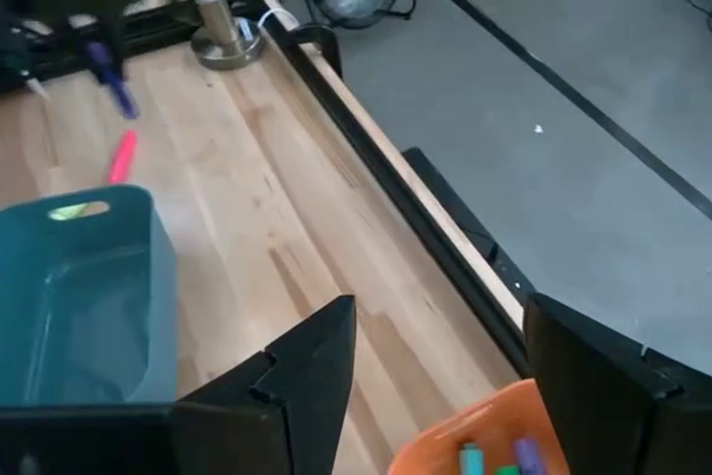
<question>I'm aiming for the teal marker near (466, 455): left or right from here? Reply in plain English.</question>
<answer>Right, no doubt.</answer>
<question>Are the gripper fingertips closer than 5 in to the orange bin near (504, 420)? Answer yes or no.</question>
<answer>No.</answer>
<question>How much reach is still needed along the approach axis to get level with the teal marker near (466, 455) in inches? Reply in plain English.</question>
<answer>About 5 in, forward only.</answer>
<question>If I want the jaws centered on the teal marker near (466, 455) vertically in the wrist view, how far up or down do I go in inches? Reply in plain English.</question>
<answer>8 in down in the wrist view.</answer>
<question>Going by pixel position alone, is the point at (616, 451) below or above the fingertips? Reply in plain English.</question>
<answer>The point at (616, 451) appears below the fingertips in the camera image.</answer>
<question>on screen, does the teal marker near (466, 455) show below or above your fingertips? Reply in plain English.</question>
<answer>In the picture, the teal marker near (466, 455) is below the fingertips.</answer>
